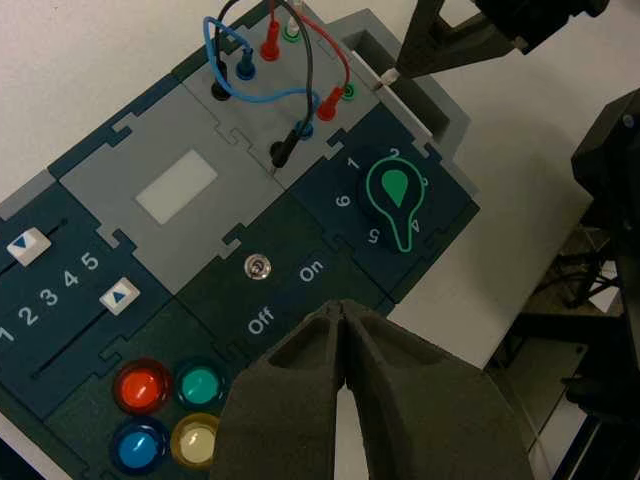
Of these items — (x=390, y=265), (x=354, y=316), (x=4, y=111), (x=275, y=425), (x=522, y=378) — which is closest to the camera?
(x=275, y=425)

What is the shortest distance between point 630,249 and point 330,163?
25.5 centimetres

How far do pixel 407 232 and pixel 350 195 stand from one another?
0.05 m

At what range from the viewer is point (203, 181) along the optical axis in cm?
28.2

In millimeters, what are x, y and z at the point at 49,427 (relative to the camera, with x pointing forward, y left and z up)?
(242, 155, -107)

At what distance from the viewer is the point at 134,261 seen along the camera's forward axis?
0.27 meters

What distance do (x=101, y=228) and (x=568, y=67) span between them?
49.4 centimetres

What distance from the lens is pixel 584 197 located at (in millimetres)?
459

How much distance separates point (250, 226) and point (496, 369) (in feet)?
1.63

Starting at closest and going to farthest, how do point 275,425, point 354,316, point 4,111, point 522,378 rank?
point 275,425, point 354,316, point 4,111, point 522,378

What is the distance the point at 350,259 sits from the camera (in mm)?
299

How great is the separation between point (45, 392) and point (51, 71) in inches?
10.17

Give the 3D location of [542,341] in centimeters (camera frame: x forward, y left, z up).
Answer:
(60.2, -30.8, -14.1)

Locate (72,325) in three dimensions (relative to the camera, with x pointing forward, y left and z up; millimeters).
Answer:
(252, 146, -51)

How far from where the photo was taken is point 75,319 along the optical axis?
0.25 m

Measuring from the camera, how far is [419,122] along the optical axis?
1.069 ft

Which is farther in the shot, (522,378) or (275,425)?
(522,378)

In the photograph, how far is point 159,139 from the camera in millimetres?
279

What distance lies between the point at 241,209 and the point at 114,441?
0.16 meters

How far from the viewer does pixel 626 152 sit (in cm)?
33.2

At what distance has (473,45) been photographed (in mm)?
208

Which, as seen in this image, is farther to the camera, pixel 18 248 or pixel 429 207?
pixel 429 207

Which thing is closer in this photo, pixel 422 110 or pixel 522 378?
pixel 422 110
